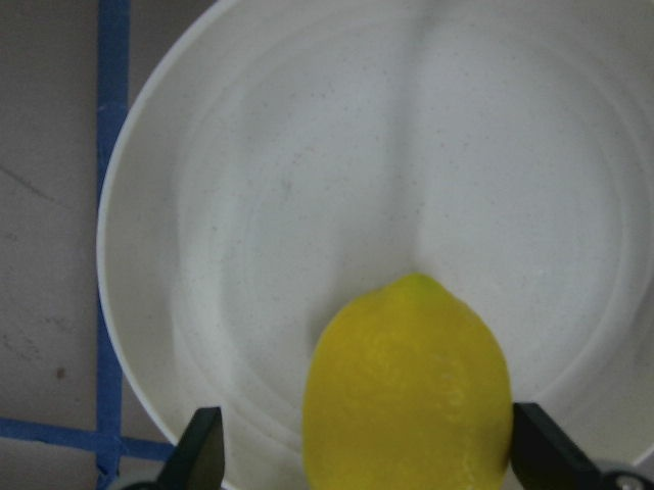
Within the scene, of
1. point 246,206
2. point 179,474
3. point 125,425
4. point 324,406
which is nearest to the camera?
point 179,474

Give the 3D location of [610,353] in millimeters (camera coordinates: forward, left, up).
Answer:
(171, -101, -39)

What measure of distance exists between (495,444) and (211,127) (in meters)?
0.123

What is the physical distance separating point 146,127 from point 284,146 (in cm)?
4.2

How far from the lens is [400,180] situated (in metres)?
0.158

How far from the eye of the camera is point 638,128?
0.148 meters

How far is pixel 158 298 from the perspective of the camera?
0.161 metres

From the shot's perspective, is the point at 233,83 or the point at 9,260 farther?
the point at 9,260

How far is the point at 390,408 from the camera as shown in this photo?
127 mm

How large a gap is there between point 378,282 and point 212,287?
0.059m

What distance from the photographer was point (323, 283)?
0.169 metres

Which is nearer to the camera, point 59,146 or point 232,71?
point 232,71

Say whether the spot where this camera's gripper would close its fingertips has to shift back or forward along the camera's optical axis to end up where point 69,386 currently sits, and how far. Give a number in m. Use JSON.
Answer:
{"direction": "forward", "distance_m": 0.030}

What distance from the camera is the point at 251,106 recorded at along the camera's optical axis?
14.8cm

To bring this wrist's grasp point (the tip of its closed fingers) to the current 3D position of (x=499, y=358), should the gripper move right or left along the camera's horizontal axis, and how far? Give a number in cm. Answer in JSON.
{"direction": "right", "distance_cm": 3.6}

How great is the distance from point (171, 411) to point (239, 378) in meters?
0.027

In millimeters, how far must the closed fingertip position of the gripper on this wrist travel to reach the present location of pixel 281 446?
41

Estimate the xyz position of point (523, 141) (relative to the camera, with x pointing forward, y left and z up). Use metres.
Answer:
(0.153, -0.063, 0.033)

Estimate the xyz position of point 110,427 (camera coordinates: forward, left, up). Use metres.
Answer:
(0.196, 0.090, -0.075)

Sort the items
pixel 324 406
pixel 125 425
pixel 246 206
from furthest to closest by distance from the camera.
pixel 125 425, pixel 246 206, pixel 324 406

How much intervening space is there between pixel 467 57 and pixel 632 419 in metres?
0.135

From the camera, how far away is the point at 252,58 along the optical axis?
0.455 ft

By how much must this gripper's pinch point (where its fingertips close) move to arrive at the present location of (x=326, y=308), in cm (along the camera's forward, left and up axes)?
(1.2, 1.3, 3.4)

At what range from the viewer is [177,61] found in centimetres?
12.7

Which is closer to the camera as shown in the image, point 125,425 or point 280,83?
point 280,83

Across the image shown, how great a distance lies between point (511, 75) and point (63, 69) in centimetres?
14.2

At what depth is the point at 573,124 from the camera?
150mm
